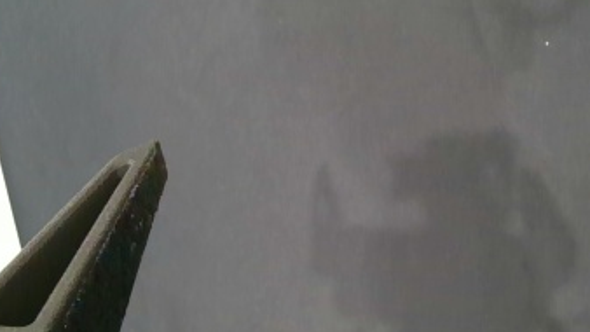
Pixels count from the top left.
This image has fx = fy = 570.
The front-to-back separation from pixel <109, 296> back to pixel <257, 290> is 0.224 m.
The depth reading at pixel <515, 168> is 0.278 m.
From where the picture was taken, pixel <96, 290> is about 0.091 m away.
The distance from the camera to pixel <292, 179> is 0.310 m.
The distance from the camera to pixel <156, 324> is 0.338 m.
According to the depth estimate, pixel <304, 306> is 0.313 m from the camera.
